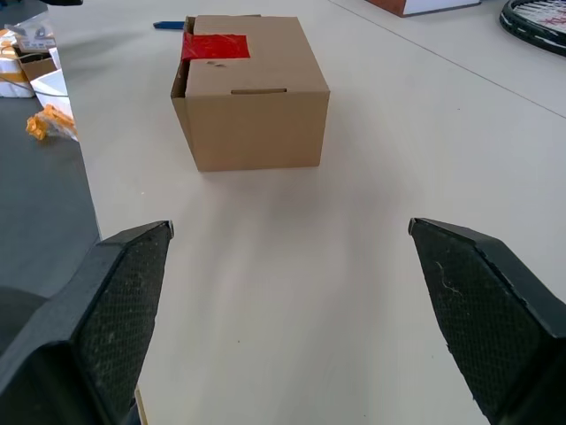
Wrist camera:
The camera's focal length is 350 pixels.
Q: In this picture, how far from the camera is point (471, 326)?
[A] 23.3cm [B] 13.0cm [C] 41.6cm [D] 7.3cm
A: [D] 7.3cm
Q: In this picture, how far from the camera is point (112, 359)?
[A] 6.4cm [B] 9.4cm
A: [A] 6.4cm
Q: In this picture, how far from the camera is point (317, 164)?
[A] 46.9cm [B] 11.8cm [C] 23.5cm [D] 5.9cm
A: [C] 23.5cm
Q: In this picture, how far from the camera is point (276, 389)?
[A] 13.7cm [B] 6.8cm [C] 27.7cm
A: [A] 13.7cm
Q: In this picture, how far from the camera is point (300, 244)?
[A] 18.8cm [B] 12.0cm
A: [A] 18.8cm
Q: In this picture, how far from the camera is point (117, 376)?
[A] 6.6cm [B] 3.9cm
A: [A] 6.6cm
